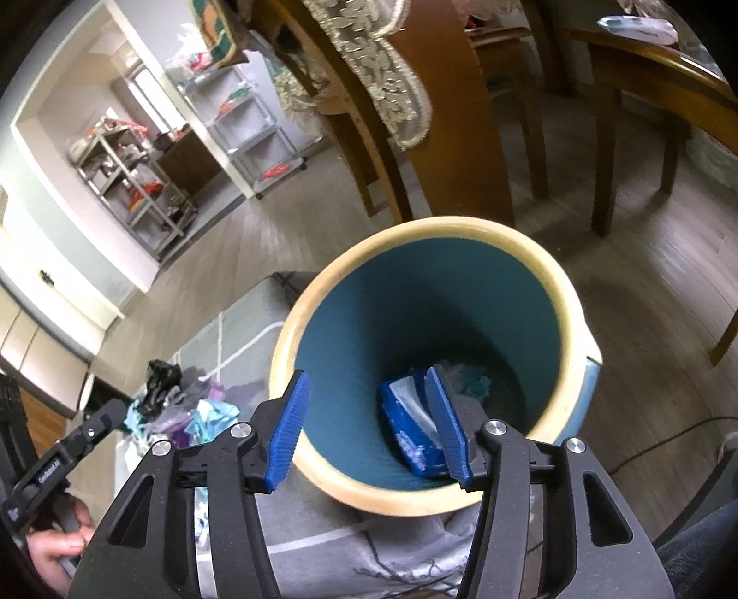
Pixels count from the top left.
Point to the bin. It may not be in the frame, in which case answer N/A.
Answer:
(508,240)
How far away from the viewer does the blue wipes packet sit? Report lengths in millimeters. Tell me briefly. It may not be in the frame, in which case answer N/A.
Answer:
About 291 millimeters from the camera.
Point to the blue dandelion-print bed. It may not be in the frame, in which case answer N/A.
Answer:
N/A
